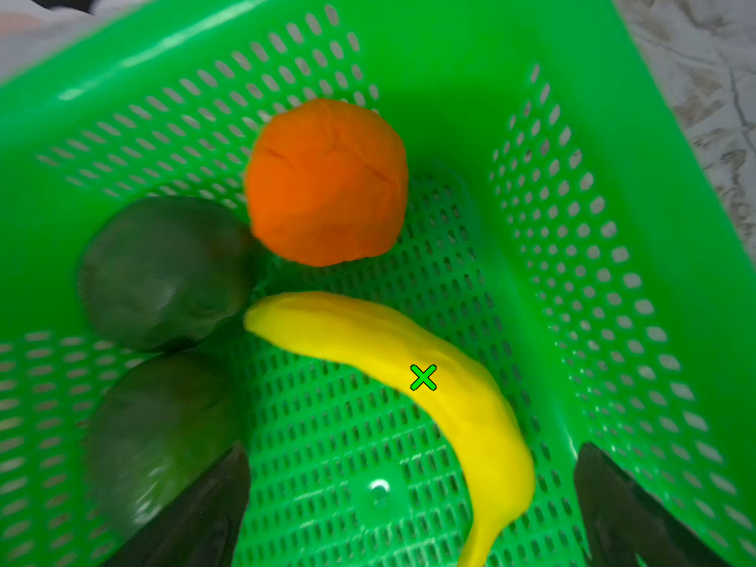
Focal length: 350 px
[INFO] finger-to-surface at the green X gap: 4.7 cm.
